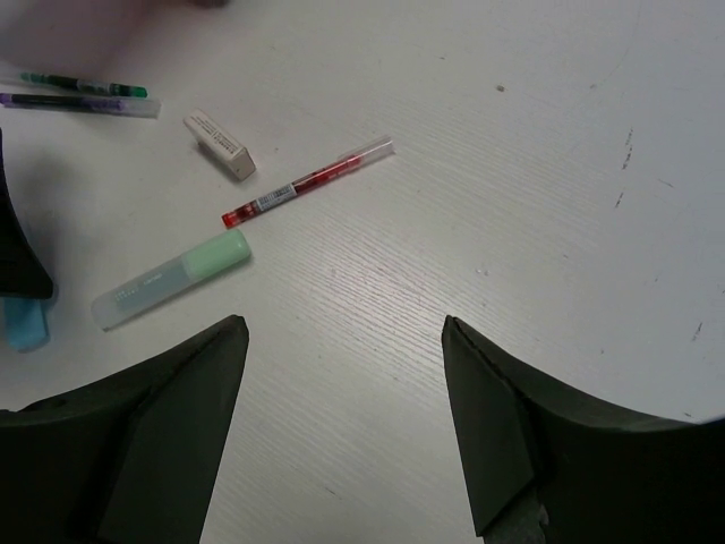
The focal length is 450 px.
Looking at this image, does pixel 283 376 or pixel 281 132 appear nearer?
pixel 283 376

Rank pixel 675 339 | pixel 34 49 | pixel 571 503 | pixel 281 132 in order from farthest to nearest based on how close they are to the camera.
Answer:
pixel 34 49 → pixel 281 132 → pixel 675 339 → pixel 571 503

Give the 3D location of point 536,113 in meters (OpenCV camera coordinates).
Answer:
(0.137, -0.130, 0.348)

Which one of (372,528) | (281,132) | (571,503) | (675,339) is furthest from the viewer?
(281,132)

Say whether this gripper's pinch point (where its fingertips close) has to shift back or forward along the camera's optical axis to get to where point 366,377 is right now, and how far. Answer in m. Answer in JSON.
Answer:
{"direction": "forward", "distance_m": 0.146}

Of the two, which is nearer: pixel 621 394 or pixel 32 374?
pixel 621 394

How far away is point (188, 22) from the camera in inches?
15.57

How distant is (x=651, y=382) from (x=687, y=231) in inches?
4.47

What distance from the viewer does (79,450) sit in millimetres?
63

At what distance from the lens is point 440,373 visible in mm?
294

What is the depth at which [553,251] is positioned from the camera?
1.031ft

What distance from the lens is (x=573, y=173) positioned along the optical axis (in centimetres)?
33.1

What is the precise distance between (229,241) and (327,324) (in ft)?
0.30

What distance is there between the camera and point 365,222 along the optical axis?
0.33m

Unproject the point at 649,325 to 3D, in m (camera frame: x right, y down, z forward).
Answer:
(0.193, 0.032, 0.295)

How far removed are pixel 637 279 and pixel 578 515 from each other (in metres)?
0.29

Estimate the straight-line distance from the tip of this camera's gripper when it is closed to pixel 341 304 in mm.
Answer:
162

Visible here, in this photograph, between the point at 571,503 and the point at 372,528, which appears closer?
the point at 571,503

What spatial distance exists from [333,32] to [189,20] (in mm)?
132

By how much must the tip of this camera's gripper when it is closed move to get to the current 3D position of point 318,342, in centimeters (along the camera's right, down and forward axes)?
(-2.4, 2.7, 15.5)

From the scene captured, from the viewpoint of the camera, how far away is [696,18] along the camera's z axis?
1.201 ft

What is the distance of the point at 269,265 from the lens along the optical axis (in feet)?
1.06

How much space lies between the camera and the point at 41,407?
0.245 ft

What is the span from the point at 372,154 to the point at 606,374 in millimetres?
225

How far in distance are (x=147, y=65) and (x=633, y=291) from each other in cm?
43.0

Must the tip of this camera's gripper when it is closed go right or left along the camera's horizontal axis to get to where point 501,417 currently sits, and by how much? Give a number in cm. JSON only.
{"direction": "right", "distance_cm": 3.5}

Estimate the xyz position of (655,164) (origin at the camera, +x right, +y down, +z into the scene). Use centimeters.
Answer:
(21.9, -8.5, 32.9)
